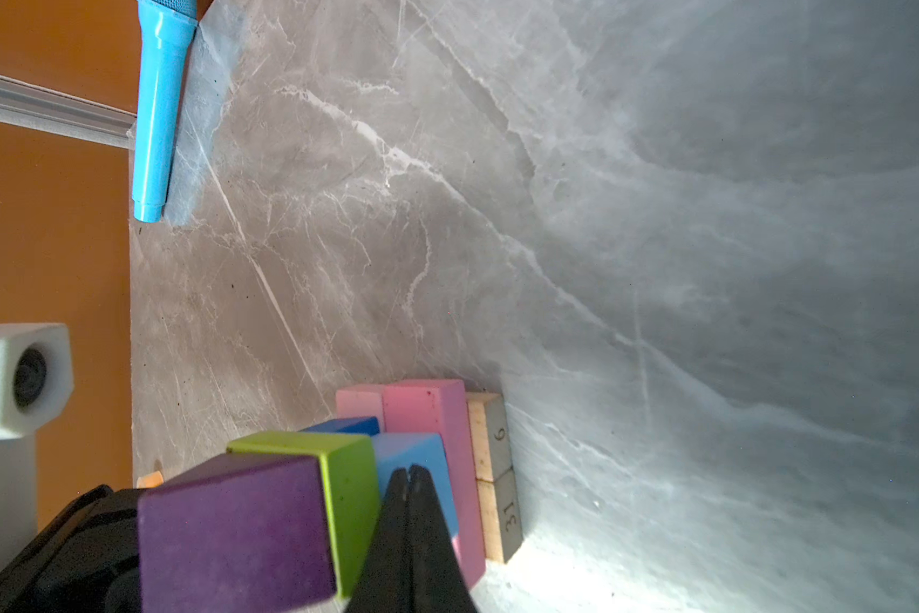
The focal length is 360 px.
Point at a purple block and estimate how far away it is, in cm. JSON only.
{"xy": [233, 524], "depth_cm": 8.4}
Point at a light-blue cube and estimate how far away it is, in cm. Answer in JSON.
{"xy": [402, 449], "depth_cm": 11.0}
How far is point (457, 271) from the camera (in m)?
0.15
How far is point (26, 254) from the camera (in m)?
0.50
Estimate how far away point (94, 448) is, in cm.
52.3
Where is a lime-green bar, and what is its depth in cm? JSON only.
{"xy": [344, 454], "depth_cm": 9.2}
